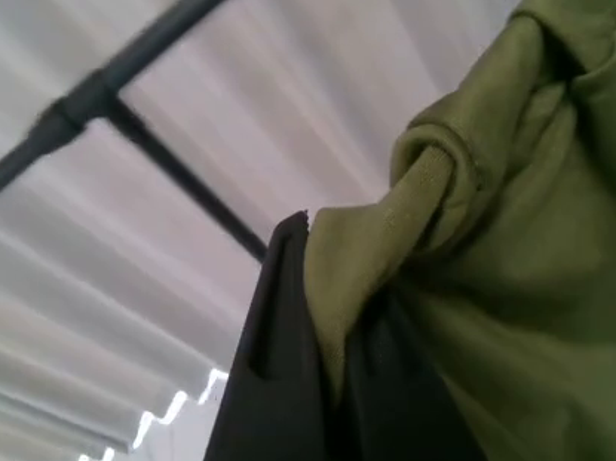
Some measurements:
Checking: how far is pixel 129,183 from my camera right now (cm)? About 114.1 cm from the camera.
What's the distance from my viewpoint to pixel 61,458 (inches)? I'd estimate 67.3 in.
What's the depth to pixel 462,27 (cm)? The camera is 111.4 cm from pixel 462,27.
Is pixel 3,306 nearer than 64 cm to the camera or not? No
